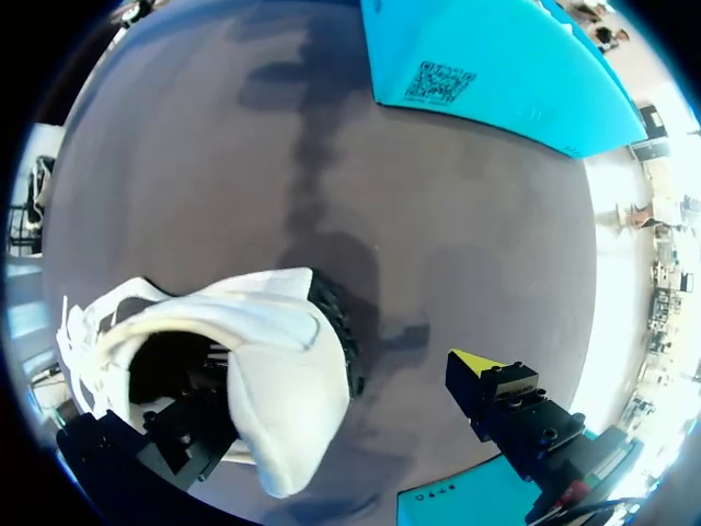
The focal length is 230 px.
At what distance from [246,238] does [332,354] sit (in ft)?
0.362

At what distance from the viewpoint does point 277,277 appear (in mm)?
135

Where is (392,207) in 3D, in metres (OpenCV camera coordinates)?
(0.019, -0.044, 0.160)

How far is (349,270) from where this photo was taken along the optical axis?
0.158m

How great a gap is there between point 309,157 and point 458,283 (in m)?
0.148

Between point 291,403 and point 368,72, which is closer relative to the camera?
point 291,403

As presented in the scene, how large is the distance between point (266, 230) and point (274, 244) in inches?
0.46

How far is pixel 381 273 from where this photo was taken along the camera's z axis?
161mm

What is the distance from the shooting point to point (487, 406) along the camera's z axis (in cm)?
6.4

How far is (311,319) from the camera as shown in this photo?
3.47 inches

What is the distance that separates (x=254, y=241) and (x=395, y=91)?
15.1 cm

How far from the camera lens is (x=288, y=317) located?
8.4 cm

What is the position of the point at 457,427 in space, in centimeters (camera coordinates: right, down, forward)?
(9.4, 16.3, 18.2)

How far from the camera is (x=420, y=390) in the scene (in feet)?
0.563

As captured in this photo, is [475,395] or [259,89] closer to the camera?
[475,395]

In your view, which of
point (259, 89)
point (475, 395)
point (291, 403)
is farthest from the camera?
point (259, 89)

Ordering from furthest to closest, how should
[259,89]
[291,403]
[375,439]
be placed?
[375,439] > [259,89] > [291,403]

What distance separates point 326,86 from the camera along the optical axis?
147mm

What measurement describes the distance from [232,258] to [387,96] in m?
0.168

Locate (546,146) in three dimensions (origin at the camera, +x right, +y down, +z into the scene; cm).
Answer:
(22.0, -15.1, 18.7)

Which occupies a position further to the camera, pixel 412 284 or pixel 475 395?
pixel 412 284

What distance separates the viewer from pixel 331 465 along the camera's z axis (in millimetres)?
164
